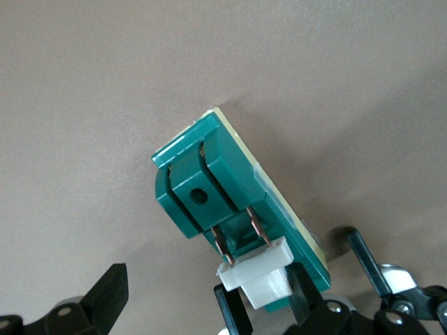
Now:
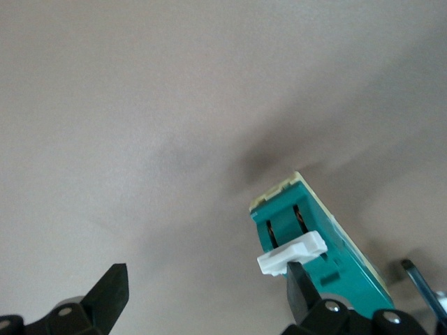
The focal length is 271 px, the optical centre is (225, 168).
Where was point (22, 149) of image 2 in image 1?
out of view
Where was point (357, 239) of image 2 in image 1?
[293, 200]
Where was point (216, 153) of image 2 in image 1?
[118, 83]
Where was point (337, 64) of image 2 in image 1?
out of view
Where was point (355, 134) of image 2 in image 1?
[286, 57]
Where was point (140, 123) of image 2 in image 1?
[23, 40]
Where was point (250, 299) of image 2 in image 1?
[169, 276]
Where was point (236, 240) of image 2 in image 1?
[149, 200]
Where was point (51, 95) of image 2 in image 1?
out of view
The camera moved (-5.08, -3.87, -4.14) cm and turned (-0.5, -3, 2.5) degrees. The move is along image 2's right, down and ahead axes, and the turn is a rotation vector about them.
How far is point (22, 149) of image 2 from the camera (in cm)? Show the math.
In image 1: out of view, so can't triangulate
Estimated depth ≈ 24.1 cm
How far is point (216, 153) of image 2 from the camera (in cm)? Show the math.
In image 1: (118, 83)
Lens distortion: small
Without the rotation = (118, 83) rotated by (0.5, 3, -2.5) degrees = (130, 86)
Disparity in x = 130 − 216 = -86 px
Pixels from centre = 130 − 225 = -95 px
Depth = (focal length × move right − pixels from centre × move ahead) ÷ disparity = (271 × (-5.08) − (-95) × (-4.14)) ÷ (-86) = (-1376.68 − 393.3) ÷ (-86) = -1769.98 ÷ (-86) = 20.6 cm
